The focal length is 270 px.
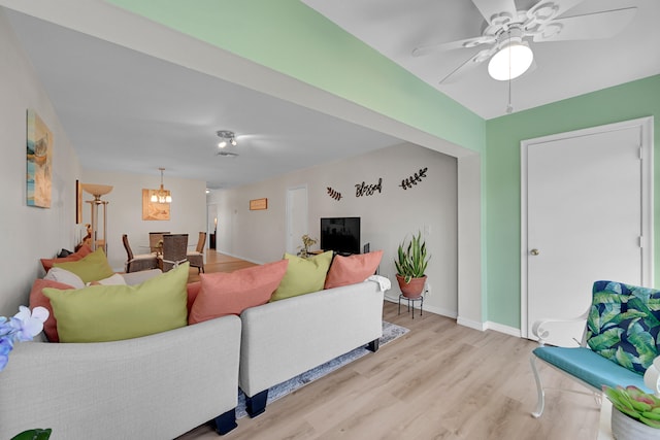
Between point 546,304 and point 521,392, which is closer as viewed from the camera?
point 521,392

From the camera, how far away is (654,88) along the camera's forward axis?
7.04 feet

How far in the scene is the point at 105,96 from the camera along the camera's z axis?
2.44m

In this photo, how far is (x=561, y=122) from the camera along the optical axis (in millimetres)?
2604

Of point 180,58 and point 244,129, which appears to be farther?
point 244,129

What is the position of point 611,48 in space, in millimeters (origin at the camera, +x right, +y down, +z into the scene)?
(1923, -1171, 1828)

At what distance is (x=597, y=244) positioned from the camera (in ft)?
7.86

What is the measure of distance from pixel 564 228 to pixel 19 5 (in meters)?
3.83

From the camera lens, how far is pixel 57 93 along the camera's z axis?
2369mm

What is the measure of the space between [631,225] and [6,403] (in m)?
4.00

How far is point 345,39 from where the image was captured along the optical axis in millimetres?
1666

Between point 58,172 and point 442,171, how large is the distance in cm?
435

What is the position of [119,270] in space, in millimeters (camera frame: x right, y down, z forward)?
(-4946, 1185, 6266)

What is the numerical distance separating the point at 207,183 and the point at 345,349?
7.17 metres

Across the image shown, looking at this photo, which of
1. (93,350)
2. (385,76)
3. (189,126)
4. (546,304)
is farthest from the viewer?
(189,126)

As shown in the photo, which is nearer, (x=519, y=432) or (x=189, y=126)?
(x=519, y=432)

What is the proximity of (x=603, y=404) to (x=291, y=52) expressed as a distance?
7.13ft

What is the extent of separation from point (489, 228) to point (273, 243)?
4937 millimetres

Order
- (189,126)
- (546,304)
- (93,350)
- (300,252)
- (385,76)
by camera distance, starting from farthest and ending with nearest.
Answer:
(300,252), (189,126), (546,304), (385,76), (93,350)

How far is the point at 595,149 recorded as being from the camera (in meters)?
2.41

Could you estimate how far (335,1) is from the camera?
4.72 ft

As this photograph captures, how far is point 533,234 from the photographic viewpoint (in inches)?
108

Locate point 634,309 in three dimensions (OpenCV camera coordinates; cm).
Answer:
(186, 55, 163)
